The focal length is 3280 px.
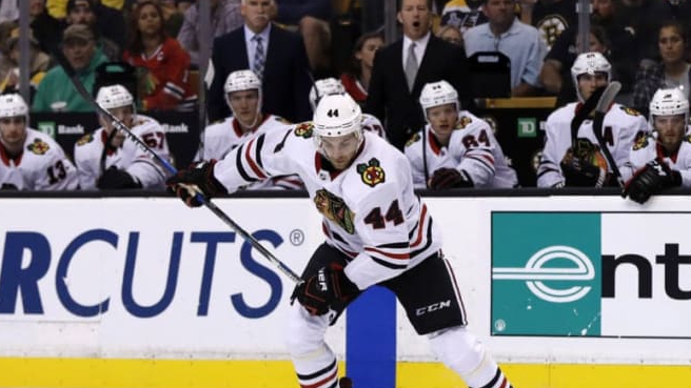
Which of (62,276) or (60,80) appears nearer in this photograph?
(62,276)

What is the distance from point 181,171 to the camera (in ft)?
42.0

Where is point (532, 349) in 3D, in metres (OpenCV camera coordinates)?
(0.78, 0.65, 13.63)

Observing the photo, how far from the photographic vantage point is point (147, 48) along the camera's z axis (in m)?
18.2

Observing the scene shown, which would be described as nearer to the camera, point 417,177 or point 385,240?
point 385,240

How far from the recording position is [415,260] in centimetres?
1201

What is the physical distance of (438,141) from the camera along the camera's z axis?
15913mm

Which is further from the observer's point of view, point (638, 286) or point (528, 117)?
point (528, 117)

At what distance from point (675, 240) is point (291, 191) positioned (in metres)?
1.70

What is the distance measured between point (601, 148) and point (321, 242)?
5.92 ft

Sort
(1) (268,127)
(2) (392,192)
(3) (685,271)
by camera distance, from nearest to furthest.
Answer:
(2) (392,192) < (3) (685,271) < (1) (268,127)

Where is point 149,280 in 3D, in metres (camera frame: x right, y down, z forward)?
(-0.85, 0.37, 14.18)

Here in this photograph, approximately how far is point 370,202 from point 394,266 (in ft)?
1.05

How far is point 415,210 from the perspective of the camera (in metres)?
11.9

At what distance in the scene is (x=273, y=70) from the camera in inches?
672

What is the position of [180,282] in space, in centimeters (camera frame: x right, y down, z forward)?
(-71, 38, 1414)

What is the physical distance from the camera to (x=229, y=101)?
16484 mm

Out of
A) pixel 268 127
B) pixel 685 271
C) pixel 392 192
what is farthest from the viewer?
pixel 268 127

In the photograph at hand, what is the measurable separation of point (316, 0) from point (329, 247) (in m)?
5.19

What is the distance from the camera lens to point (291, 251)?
13970 millimetres

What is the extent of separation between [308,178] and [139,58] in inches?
256

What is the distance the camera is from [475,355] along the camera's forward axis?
465 inches

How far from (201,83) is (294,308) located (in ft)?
18.3
